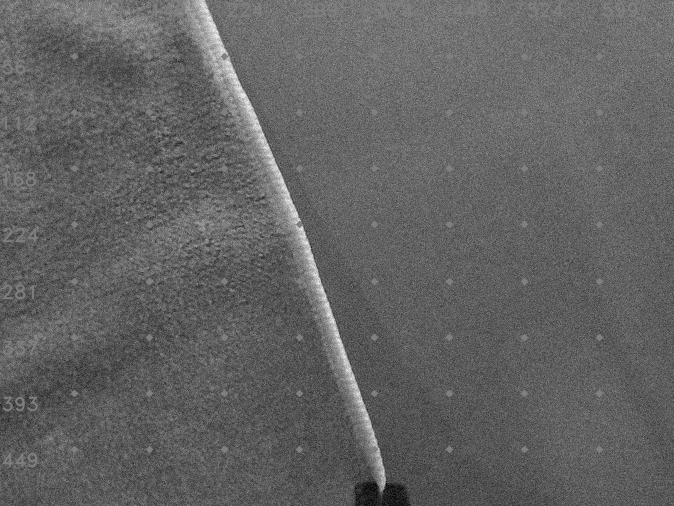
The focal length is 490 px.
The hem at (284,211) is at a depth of 174 millimetres.
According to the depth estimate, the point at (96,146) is 180 millimetres from the camera.
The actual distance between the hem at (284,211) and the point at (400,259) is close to 45 millimetres.
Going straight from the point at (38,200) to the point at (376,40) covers 138 millimetres.
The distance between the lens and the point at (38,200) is 182 millimetres.
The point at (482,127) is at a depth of 169 millimetres.
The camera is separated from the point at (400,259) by 172 millimetres.
